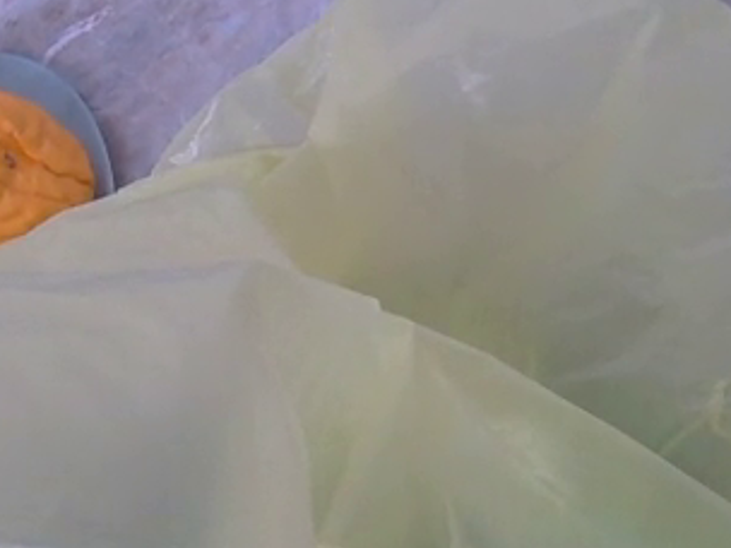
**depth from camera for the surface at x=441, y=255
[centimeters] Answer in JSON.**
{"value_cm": 21.1}

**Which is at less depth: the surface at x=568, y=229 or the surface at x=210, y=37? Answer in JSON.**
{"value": "surface at x=568, y=229"}

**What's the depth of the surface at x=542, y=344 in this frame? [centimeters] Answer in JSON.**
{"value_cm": 21.0}

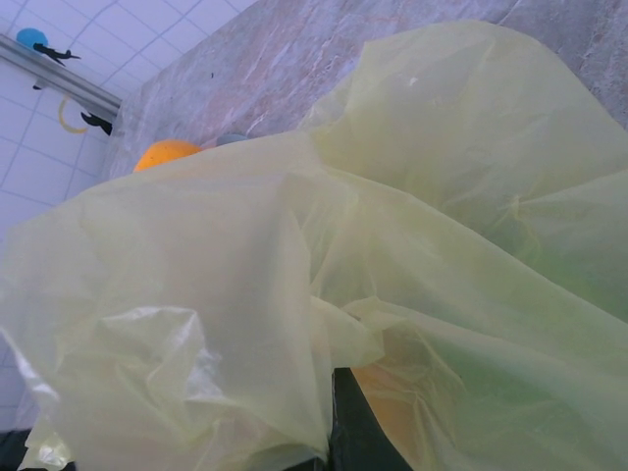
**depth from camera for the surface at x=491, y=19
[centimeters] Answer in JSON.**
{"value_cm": 24.6}

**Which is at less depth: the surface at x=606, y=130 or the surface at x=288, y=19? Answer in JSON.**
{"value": "surface at x=606, y=130"}

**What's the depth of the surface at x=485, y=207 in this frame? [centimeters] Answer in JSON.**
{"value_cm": 20.6}

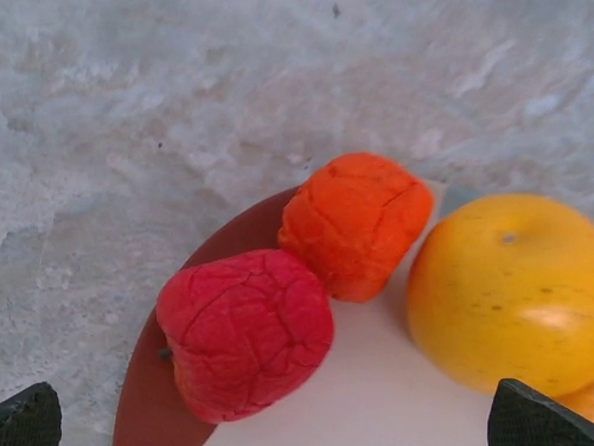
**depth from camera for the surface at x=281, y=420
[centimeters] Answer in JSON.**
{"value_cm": 18.7}

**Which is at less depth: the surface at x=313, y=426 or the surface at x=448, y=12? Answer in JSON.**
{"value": "surface at x=313, y=426"}

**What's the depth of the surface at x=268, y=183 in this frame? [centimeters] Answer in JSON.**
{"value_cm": 24.0}

